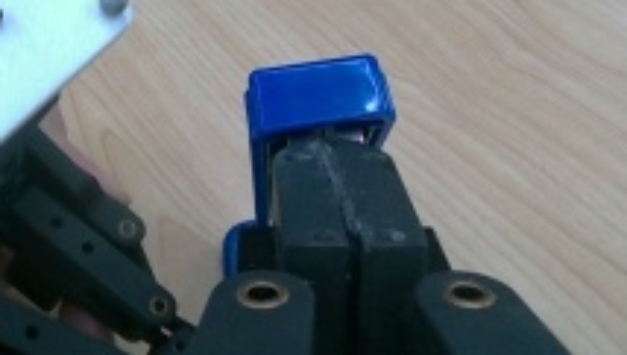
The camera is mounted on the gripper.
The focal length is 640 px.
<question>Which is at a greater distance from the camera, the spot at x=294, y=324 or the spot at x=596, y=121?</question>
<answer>spot at x=596, y=121</answer>
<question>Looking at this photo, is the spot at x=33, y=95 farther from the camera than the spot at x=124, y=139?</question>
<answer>Nope.</answer>
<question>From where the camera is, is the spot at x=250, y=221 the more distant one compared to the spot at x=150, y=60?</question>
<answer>Nope.</answer>
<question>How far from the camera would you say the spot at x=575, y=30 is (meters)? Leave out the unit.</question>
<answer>0.323</answer>
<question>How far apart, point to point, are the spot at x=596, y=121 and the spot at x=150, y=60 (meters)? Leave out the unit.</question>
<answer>0.207</answer>
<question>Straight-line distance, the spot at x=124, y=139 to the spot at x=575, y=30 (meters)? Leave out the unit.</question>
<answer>0.226</answer>
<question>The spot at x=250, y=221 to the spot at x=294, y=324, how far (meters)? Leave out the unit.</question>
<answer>0.173</answer>
